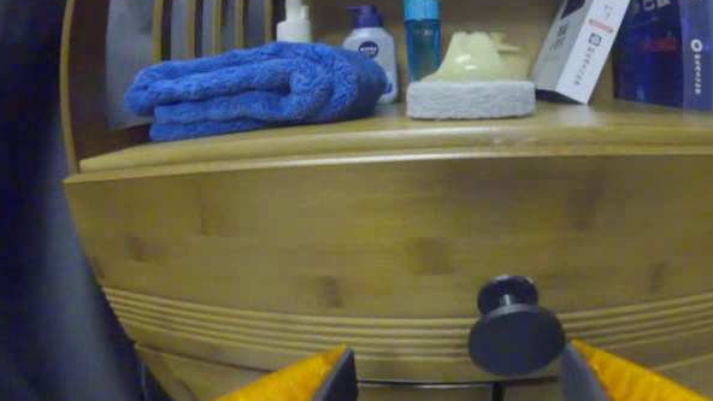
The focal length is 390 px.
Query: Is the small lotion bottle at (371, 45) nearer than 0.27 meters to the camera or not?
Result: No.
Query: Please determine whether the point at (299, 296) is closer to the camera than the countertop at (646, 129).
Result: No.
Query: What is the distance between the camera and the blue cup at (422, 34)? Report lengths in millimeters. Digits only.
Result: 392
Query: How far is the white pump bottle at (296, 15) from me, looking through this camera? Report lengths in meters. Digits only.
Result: 0.433
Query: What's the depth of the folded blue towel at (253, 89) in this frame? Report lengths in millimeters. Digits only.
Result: 236
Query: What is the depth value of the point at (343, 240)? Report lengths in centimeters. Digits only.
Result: 17.2
